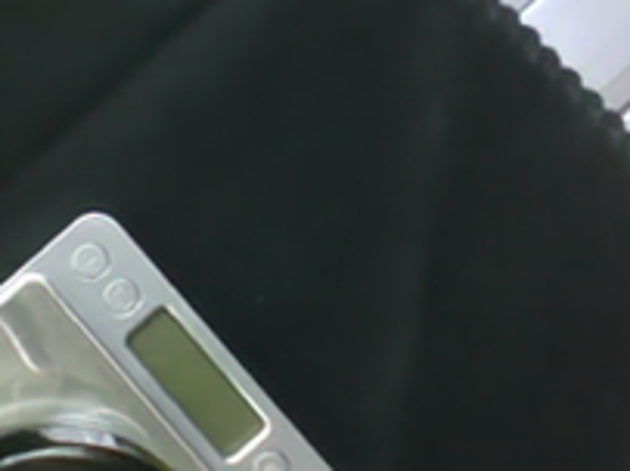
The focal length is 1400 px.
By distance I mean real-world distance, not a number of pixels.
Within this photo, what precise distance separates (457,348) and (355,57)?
0.084 meters

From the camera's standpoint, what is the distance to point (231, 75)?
15.03 inches

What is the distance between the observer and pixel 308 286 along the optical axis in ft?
1.265

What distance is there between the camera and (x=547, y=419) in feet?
1.309

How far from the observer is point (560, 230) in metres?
0.400

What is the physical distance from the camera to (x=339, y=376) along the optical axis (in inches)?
15.23

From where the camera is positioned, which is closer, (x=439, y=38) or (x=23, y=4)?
(x=23, y=4)

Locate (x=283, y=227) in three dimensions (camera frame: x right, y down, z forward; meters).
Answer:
(-0.008, -0.002, 0.384)

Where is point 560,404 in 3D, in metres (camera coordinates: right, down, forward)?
(0.065, 0.046, 0.400)

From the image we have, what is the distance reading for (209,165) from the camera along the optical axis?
380 mm

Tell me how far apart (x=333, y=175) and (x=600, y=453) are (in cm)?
10.4

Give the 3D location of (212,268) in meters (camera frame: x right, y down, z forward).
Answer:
(-0.027, 0.009, 0.380)

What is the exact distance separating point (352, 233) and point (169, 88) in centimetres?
6.4

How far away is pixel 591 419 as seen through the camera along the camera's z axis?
401mm

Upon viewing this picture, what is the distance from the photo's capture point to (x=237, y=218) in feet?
1.252

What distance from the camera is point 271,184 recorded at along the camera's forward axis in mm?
384

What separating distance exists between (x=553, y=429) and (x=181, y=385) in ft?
0.340

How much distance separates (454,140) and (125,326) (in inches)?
4.12

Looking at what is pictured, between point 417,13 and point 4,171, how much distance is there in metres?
0.121
